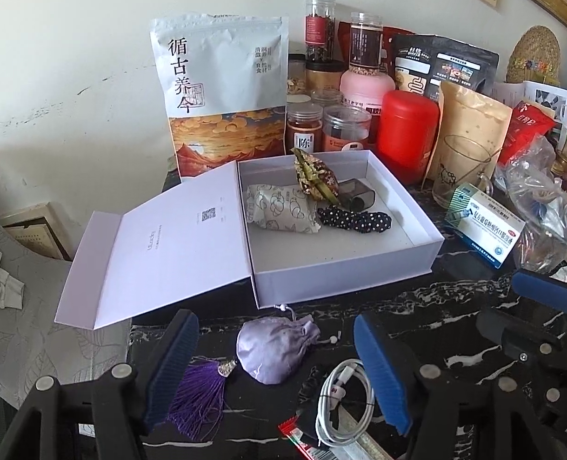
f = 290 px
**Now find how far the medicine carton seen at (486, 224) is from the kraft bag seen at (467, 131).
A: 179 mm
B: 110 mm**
A

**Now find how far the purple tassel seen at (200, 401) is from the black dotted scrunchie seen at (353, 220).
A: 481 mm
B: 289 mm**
B

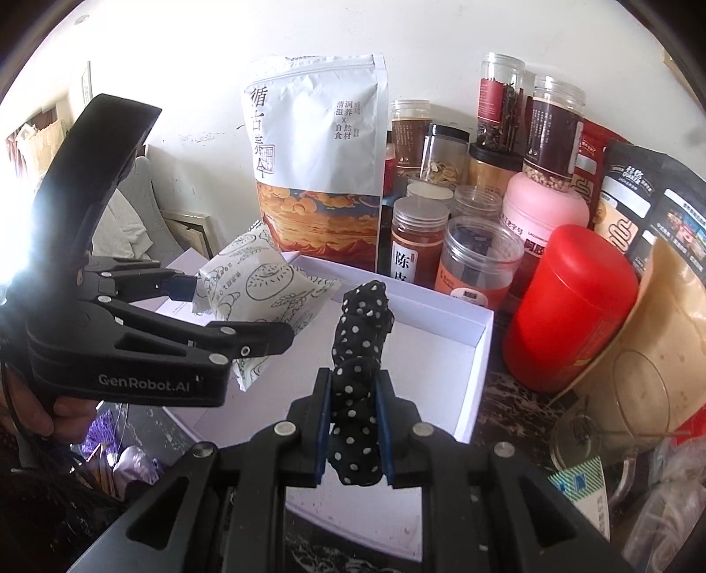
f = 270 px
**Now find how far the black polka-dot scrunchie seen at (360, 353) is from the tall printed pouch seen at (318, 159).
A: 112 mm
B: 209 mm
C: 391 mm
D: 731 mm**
B

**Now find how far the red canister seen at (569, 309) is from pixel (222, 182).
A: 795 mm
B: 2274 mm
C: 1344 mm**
A

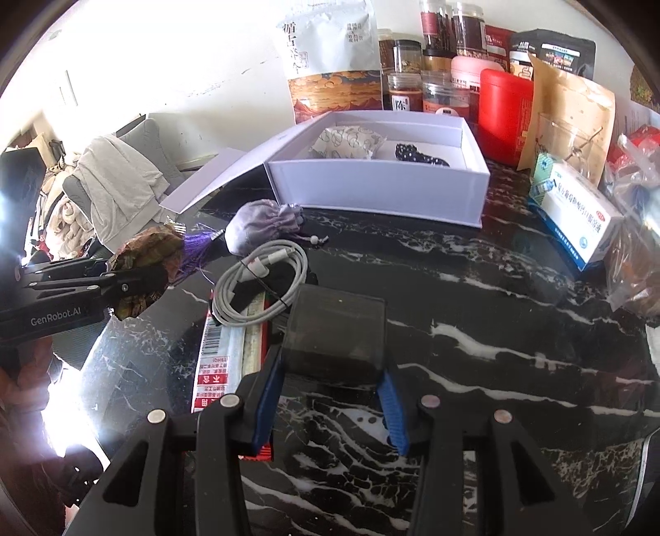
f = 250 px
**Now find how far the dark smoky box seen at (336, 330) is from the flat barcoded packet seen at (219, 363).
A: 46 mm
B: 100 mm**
B

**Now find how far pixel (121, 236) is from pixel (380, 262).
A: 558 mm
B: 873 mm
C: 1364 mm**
B

